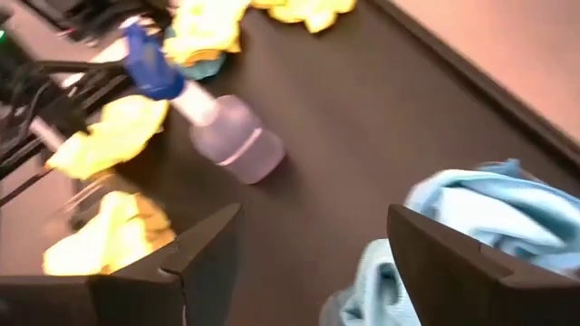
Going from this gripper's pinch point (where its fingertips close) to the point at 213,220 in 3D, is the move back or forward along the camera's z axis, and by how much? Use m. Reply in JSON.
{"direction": "back", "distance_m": 0.022}

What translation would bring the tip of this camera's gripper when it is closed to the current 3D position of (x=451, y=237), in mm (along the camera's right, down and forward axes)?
(32, 1, -31)

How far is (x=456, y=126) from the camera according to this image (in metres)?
0.429

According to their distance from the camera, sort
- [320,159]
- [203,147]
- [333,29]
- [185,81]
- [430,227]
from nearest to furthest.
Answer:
[430,227] < [185,81] < [203,147] < [320,159] < [333,29]

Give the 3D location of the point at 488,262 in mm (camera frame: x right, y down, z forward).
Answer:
(44, 22, 65)

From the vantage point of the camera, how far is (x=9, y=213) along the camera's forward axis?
0.699m

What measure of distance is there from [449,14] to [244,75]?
15.50 inches

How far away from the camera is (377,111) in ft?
1.567

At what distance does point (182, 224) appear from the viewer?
52.0 cm

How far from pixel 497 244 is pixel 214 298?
290 mm

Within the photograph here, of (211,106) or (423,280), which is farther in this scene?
(211,106)

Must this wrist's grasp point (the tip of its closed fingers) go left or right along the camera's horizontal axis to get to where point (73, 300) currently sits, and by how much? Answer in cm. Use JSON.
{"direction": "left", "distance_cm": 3.7}

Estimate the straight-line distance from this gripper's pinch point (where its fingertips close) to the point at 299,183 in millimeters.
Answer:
366

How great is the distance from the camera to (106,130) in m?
0.608

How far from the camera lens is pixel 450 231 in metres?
0.084

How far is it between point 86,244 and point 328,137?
0.394 m

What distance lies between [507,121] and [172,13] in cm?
69.1

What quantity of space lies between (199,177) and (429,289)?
510 millimetres

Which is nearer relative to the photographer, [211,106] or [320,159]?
[211,106]

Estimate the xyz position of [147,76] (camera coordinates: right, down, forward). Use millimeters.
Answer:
(-141, -87, 285)

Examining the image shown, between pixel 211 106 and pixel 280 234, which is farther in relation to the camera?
pixel 280 234

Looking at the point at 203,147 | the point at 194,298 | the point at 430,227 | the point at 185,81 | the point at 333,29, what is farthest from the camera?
the point at 333,29

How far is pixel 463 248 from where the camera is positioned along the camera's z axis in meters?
0.071

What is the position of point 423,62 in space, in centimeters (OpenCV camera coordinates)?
(21.9, -17.0, 48.4)

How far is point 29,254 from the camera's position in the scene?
0.626 meters

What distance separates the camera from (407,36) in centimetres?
51.4
